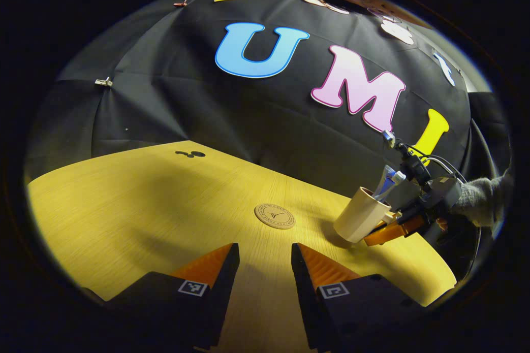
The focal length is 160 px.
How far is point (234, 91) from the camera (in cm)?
52.2
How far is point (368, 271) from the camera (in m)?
0.22
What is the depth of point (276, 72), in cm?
46.8
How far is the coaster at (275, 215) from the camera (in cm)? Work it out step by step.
Actual size ≈ 9.2 cm
Edge pixels: (254, 208), (294, 223)
Size in pixels = sqrt((294 - 254)^2 + (223 - 208)^2) = 43 px
Depth = focal length * actual size / size in pixels = 160 * 9.2 / 43 = 34.2 cm
